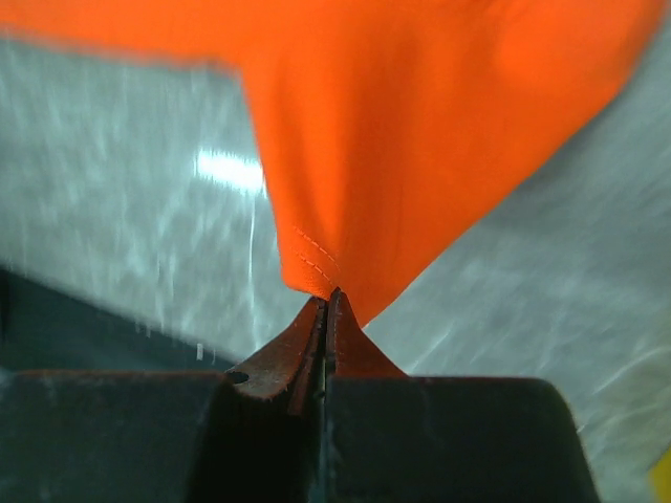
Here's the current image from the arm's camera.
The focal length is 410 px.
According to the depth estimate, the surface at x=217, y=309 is 32.2 cm from the camera.
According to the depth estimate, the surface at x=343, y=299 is 13.3 cm from the camera.
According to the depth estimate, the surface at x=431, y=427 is 3.1 cm from the camera.
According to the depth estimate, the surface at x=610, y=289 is 23.2 cm from the camera.
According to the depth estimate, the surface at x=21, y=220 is 36.0 cm from the camera.
